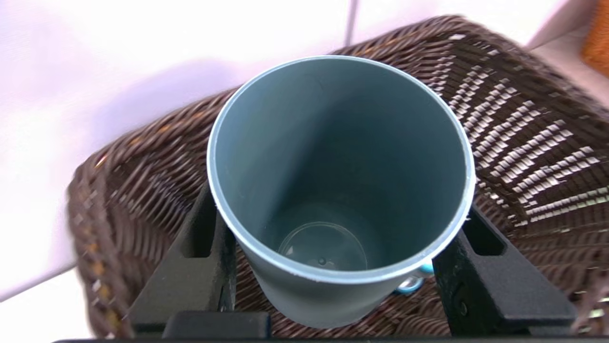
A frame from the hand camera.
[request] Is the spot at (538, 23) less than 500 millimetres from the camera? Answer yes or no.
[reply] yes
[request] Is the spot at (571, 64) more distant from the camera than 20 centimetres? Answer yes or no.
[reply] yes
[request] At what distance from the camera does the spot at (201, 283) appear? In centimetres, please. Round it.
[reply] 7 centimetres
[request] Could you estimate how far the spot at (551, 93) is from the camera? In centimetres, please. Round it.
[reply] 20 centimetres
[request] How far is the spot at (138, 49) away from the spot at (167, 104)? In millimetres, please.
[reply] 35 millimetres
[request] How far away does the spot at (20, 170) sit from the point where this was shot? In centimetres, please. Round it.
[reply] 15 centimetres
